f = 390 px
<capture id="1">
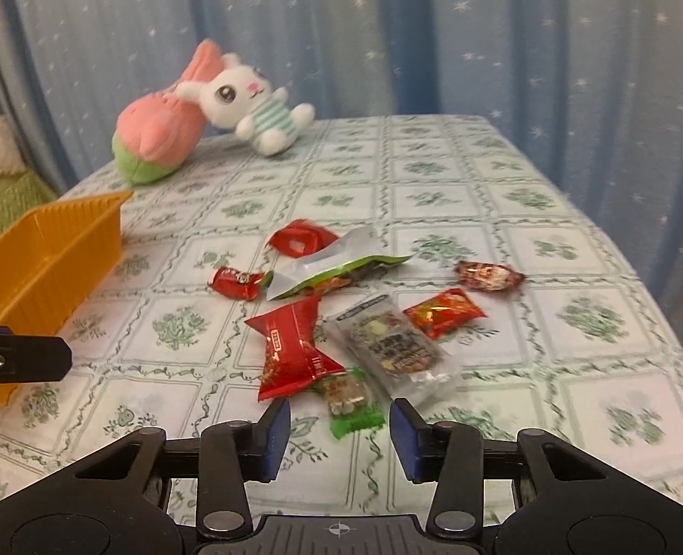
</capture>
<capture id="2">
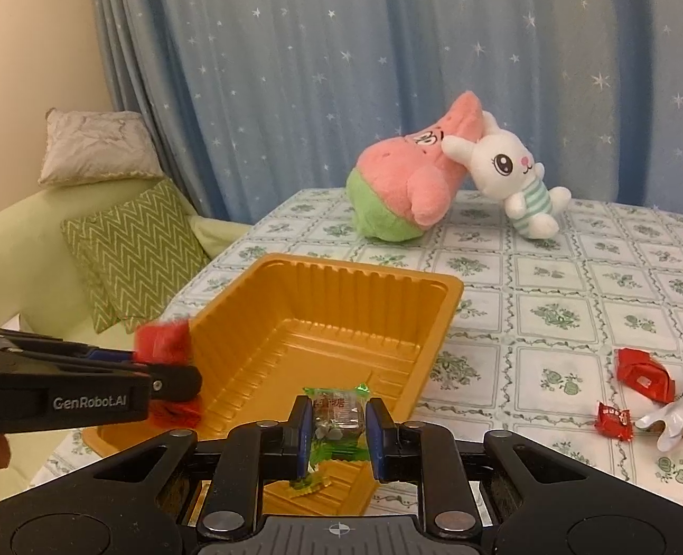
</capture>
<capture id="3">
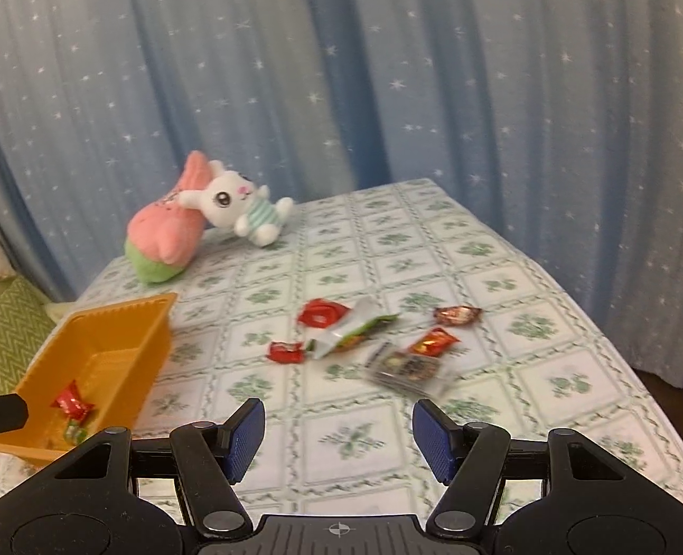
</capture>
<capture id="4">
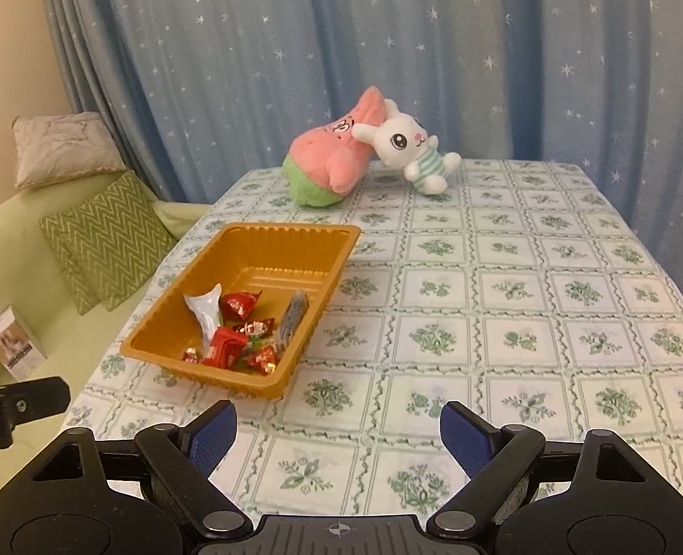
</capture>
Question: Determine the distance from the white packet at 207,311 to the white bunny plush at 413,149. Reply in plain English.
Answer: roughly 43.1 centimeters

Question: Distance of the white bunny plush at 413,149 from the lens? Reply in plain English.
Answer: Around 64.9 centimeters.

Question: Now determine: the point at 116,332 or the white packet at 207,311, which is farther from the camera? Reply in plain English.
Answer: My answer is the point at 116,332.

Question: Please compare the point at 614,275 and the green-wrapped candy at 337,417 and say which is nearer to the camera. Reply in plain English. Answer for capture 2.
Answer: I'd say the green-wrapped candy at 337,417.

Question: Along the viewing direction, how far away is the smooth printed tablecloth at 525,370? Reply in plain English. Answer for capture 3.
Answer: I'd say 32.9 centimeters.

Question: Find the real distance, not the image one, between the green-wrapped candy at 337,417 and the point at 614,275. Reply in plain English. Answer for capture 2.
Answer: Close to 43.5 centimeters.

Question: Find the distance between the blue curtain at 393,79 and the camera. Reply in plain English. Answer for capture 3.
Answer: Depth: 78.2 centimeters.

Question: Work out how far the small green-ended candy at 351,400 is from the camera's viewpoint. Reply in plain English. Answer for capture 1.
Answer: 19.5 centimeters from the camera.

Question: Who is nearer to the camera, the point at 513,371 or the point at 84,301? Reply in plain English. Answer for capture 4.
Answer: Closer: the point at 513,371

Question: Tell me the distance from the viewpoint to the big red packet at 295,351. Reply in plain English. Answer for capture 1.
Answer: It's about 21.2 centimeters away.

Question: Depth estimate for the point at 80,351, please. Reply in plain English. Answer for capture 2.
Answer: It's roughly 18.9 centimeters from the lens.

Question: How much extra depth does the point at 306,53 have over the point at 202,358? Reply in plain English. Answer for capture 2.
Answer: 51.8 centimeters farther.

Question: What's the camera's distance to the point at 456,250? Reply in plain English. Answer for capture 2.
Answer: Close to 50.3 centimeters.

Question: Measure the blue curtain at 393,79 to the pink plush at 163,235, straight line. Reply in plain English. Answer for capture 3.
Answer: Looks like 57.0 centimeters.

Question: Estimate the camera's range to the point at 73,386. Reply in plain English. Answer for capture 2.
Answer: That's 10.6 centimeters.

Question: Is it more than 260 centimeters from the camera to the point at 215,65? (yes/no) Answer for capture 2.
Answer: No

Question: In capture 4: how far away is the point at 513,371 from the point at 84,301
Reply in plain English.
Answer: About 130.8 centimeters, straight-line.

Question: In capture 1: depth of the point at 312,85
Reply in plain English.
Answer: The point at 312,85 sits about 77.1 centimeters away.

